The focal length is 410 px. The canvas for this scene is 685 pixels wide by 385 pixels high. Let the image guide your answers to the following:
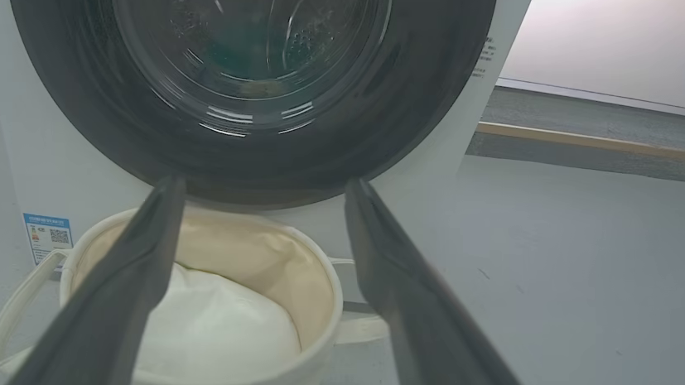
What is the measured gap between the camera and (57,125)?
0.450 m

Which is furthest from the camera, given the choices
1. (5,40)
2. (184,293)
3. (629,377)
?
(629,377)

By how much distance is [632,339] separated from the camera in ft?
2.790

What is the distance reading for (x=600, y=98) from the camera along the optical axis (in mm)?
1624

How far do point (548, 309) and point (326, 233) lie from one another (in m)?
0.500

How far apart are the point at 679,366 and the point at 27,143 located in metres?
1.116

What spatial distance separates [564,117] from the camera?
1441 millimetres

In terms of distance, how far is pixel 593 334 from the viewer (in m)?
0.837

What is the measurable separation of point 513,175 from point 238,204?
977 mm

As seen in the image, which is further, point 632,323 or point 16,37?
point 632,323

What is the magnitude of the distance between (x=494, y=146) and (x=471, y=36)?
1.019 metres

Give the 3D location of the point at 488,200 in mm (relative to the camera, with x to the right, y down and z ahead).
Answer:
(366, 18, 1124)

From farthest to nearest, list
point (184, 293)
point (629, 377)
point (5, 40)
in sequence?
point (629, 377), point (184, 293), point (5, 40)

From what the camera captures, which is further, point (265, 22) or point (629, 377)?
point (629, 377)

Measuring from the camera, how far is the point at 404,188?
58.4 centimetres

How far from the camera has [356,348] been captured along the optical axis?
0.681 m

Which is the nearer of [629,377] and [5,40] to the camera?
[5,40]

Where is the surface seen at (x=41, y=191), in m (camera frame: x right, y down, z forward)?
(-0.421, 0.003, 0.514)

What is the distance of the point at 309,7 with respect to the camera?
17.27 inches

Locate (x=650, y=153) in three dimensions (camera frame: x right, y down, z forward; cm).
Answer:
(97.3, -12.8, 143.1)

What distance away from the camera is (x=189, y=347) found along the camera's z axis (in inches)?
20.29

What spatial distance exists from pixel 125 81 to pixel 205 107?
0.100 metres

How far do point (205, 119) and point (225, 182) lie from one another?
8.3 cm
